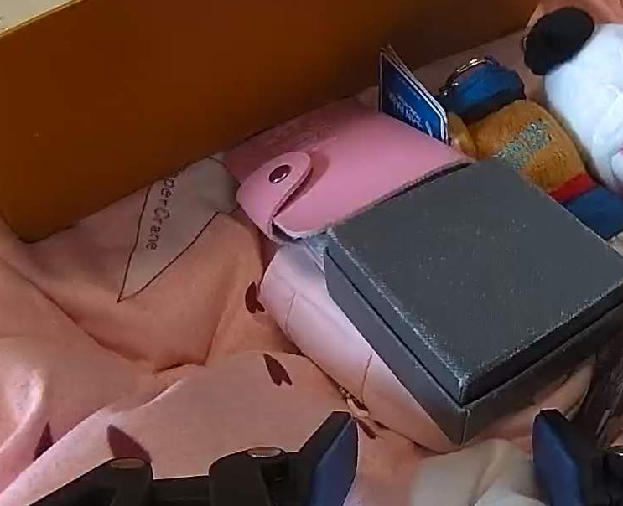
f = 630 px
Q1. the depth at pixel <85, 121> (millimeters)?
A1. 208

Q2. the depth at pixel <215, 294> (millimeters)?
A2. 257

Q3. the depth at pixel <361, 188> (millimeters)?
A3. 226

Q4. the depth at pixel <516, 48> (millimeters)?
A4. 313

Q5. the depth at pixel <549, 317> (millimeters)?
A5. 162

